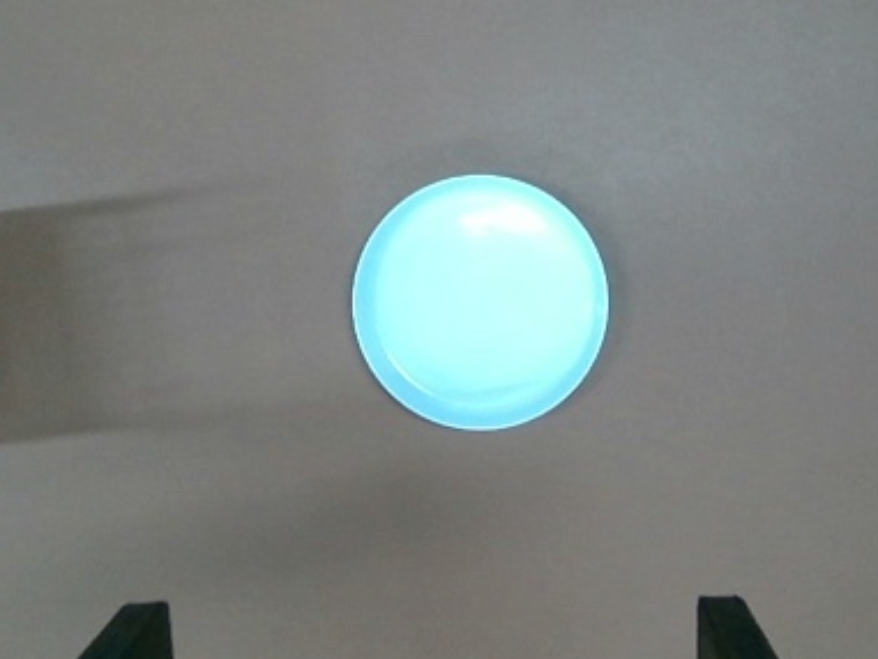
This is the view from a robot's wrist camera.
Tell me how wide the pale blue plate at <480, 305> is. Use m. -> Approx. 0.189 meters
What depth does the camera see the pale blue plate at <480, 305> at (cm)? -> Approx. 66.5 centimeters
